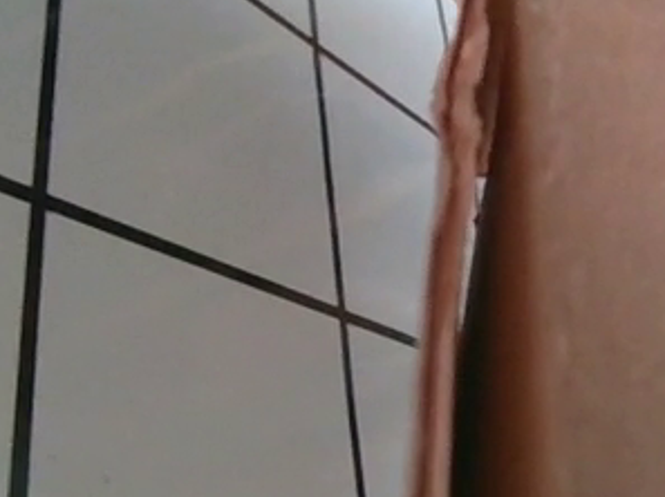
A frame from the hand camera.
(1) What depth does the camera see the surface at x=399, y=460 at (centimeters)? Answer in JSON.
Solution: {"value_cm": 25.6}
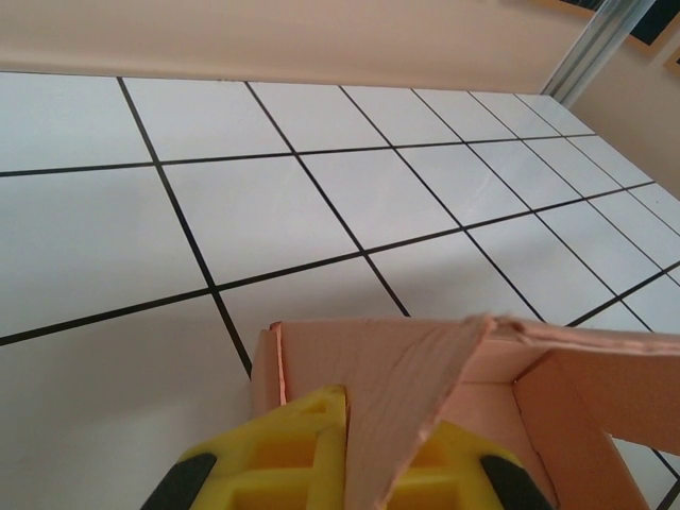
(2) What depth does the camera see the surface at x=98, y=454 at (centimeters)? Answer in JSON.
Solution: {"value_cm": 15.4}
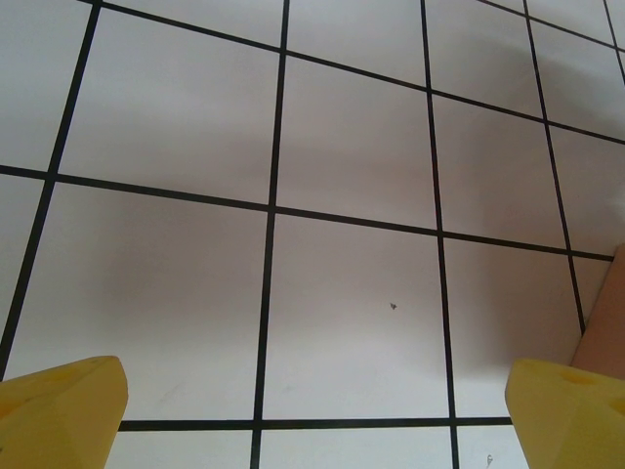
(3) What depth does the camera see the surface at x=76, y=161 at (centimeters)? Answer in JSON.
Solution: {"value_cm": 17.4}
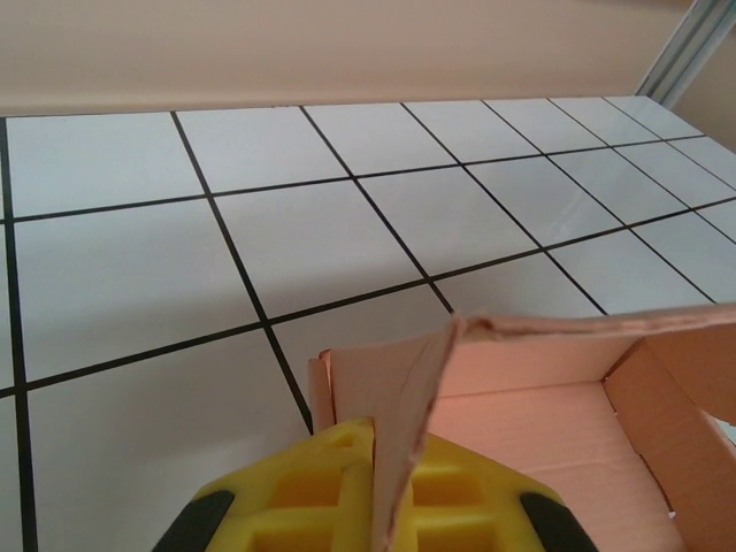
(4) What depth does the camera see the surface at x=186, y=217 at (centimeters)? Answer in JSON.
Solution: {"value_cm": 25.8}
